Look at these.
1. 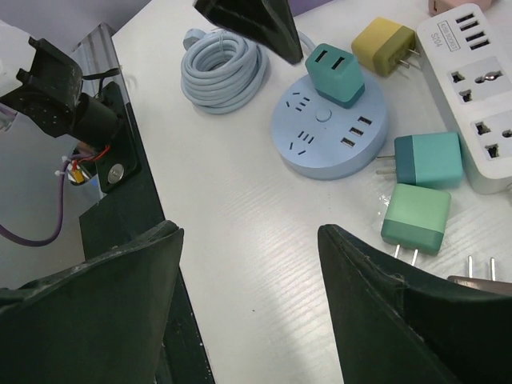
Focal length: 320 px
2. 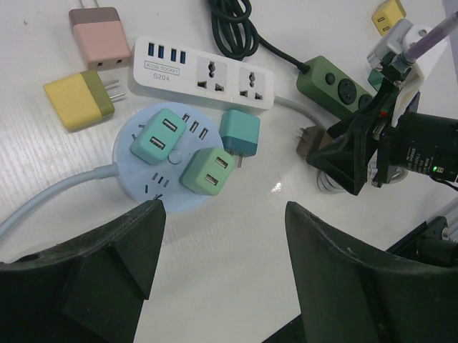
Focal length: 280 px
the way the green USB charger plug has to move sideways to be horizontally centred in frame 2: right.
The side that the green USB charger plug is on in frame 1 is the right.
